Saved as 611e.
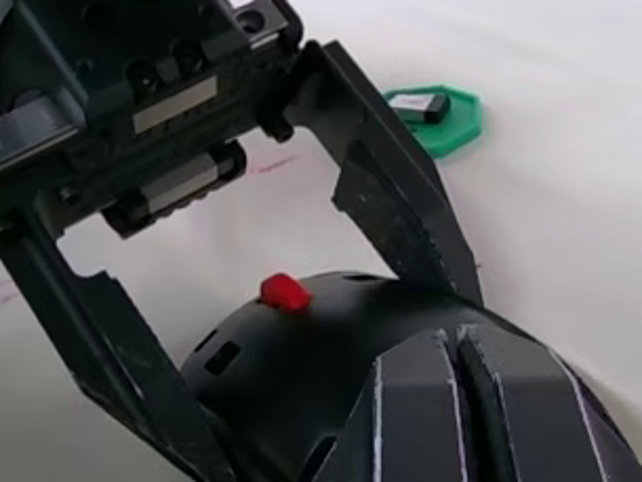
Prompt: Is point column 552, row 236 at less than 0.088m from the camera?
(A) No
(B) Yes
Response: A

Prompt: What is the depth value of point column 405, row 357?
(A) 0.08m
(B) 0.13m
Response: A

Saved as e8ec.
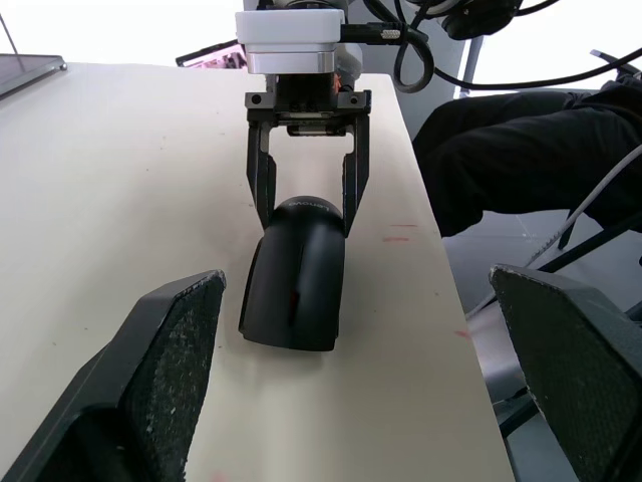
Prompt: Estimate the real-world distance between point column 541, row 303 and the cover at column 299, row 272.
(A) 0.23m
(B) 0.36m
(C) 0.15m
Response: C

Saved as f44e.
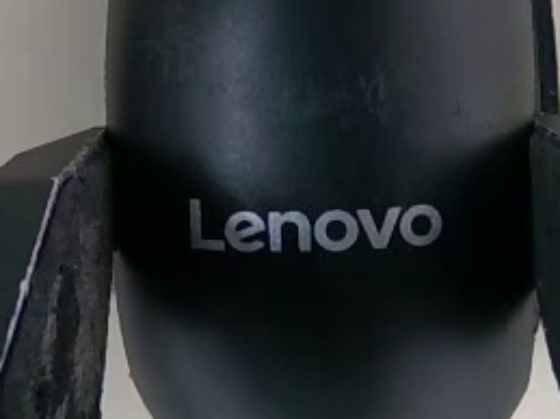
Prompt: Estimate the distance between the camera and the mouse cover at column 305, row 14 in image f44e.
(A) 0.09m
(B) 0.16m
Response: A

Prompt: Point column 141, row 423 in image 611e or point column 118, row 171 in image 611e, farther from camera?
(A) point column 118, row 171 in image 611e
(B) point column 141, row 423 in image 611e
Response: A

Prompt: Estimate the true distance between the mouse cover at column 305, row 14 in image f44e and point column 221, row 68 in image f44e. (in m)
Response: 0.01m

